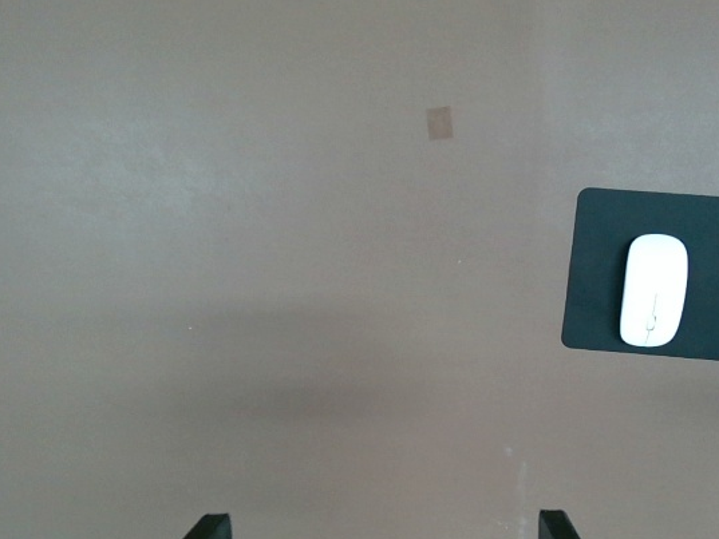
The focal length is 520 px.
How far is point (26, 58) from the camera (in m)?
0.53
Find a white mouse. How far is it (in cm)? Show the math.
Pixel: (655, 273)
Opposite edges: (648, 347), (661, 234)
Span in pixels = √((661 − 648)² + (347 − 234)²) = 114 px
Actual span ≈ 11.1 cm
Distance from the camera = focal length × actual span / span in pixels = 520 × 11.1 / 114 = 50.6 cm
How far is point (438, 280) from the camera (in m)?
0.54
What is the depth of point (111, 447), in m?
0.61
